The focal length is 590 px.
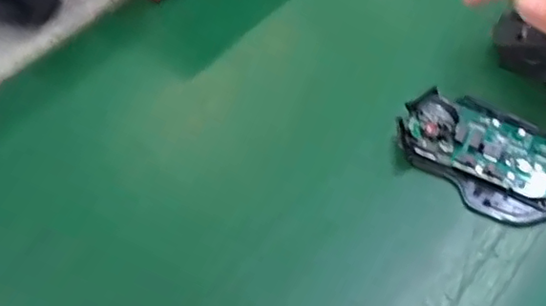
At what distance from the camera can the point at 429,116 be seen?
0.345 m

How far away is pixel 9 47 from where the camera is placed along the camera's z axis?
1.502 ft

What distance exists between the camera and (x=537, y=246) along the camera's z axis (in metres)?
0.309

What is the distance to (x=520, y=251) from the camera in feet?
1.009

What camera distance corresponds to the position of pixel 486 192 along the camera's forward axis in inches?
13.21

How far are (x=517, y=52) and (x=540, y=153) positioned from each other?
74 millimetres

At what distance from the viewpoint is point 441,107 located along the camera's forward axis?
1.108 feet

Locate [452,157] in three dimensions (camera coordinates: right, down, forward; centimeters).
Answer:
(10.9, 0.2, 34.0)

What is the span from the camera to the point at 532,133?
34.8 cm

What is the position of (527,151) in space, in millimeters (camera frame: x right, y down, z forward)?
(157, -2, 339)

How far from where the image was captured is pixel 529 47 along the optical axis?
364 millimetres

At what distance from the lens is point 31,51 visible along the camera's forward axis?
457 mm

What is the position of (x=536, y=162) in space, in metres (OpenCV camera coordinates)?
(0.161, 0.005, 0.334)
